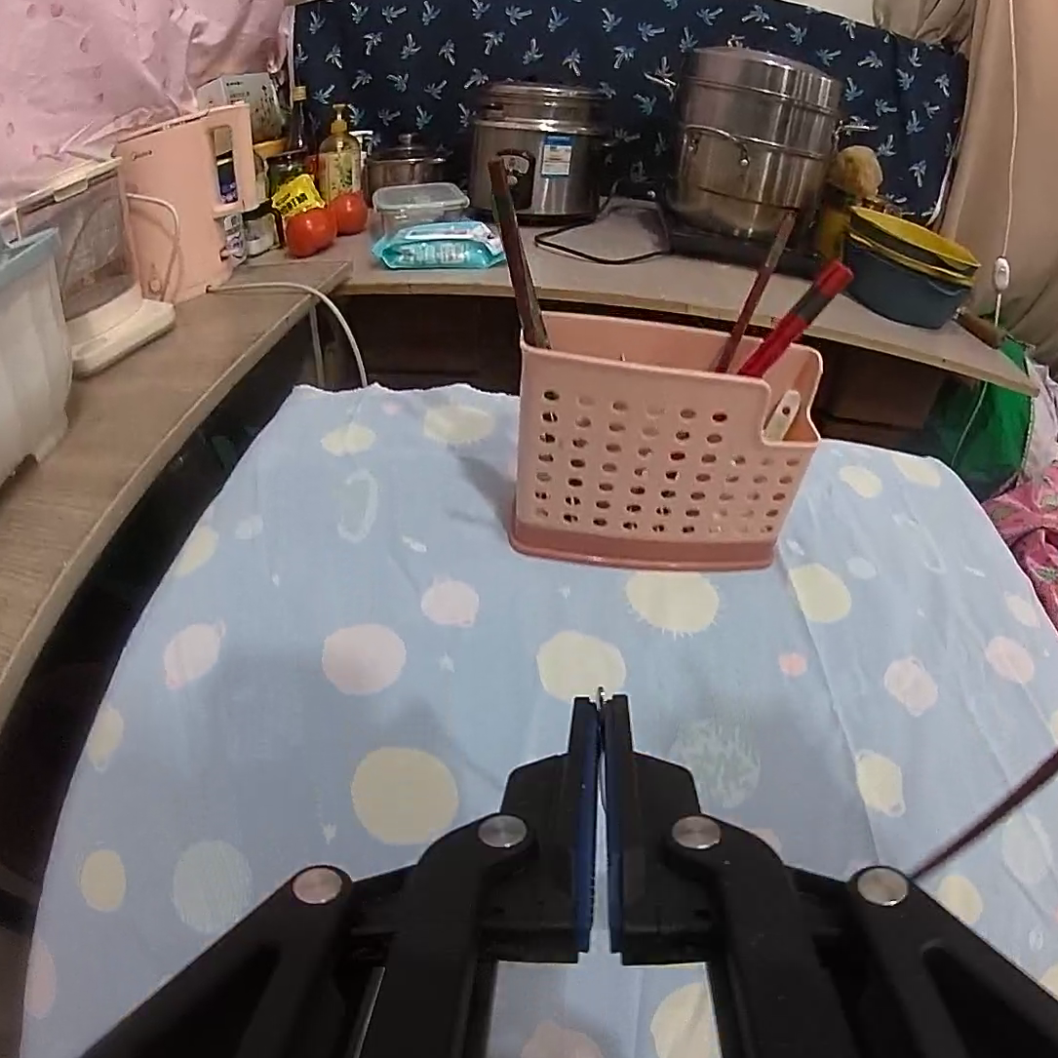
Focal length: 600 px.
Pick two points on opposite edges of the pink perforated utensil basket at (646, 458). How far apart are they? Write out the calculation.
True size: about 15.8 cm
Edges: (652, 567), (677, 326)
Size in the image = sqrt((677 - 652)^2 + (567 - 326)^2) = 242 px
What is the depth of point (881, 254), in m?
0.762
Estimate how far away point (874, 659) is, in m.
0.364
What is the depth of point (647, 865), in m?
0.074
